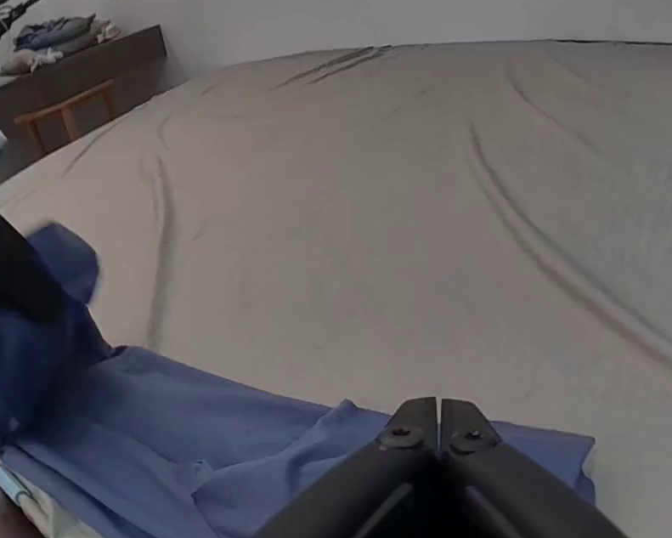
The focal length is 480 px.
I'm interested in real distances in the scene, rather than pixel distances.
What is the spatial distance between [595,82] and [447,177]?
488mm

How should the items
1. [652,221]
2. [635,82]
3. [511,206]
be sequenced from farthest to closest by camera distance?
[635,82] > [511,206] > [652,221]

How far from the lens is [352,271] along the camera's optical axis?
487 mm

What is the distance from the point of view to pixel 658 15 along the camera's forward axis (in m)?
0.990

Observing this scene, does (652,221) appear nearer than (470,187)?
Yes

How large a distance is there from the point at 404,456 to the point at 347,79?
1207mm

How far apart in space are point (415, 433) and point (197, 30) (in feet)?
6.532

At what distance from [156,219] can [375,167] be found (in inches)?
13.30

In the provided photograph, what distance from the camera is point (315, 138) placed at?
84.4 cm

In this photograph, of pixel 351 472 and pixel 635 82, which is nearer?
pixel 351 472

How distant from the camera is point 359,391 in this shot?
361 millimetres

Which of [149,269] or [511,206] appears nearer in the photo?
[511,206]

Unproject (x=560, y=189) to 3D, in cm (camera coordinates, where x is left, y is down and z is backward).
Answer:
(-26.2, -9.0, -51.7)

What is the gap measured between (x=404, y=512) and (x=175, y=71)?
2149mm

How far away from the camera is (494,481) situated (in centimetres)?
7.3

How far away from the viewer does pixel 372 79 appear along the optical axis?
111.3 cm

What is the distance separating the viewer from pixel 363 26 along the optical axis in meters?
1.433

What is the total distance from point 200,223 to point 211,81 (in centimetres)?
111.3

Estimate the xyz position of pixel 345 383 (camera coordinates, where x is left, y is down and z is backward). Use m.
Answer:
(-0.005, 0.089, -0.371)

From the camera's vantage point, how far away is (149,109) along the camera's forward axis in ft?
4.710

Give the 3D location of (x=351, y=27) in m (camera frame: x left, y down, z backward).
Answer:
(-0.026, -0.786, -1.455)

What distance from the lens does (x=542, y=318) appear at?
36.7 centimetres

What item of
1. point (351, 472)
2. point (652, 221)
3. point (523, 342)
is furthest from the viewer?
point (652, 221)
